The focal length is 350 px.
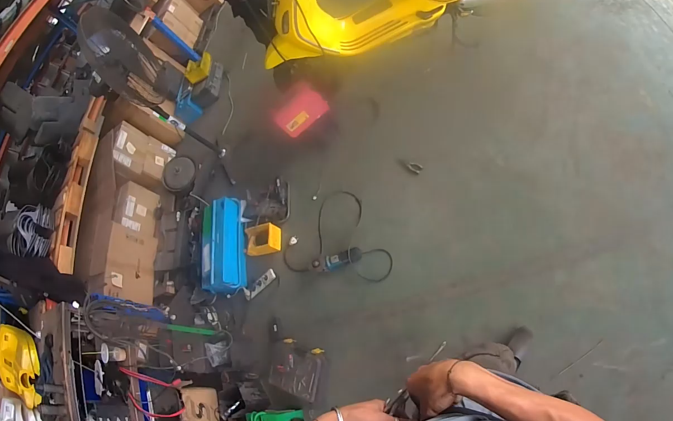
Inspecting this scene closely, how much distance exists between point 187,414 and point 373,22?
2.374 metres

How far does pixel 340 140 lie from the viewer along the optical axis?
1973 millimetres

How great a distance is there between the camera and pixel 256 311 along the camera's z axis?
6.432ft

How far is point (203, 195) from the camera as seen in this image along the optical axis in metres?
2.483

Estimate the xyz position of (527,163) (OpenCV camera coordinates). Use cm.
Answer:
(89.5, -23.6, 145.1)

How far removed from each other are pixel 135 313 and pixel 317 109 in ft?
4.951

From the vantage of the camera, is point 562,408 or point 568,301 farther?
point 568,301

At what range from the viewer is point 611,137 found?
128.9 centimetres

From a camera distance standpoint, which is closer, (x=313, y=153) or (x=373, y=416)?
(x=373, y=416)

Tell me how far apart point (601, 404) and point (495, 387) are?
124.4 centimetres

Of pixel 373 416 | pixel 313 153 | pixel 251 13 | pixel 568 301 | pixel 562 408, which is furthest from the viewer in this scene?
pixel 313 153

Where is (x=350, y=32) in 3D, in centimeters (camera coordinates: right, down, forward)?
(3.4, -99.7, 175.7)

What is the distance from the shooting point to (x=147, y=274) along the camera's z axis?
2.373 metres

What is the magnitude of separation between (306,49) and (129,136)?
1737 mm

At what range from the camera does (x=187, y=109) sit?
115.04 inches

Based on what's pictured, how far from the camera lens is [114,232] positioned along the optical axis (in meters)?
2.128

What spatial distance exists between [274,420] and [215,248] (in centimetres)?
105.4

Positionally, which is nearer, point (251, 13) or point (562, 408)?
point (562, 408)

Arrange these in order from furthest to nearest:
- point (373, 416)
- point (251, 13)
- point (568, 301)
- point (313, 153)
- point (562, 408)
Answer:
point (313, 153) → point (251, 13) → point (568, 301) → point (373, 416) → point (562, 408)

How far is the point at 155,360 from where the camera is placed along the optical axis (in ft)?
6.053

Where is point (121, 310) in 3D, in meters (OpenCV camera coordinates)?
(-1.041, 0.436, 1.347)

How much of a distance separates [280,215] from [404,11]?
1329 mm

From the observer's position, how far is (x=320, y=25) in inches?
61.81
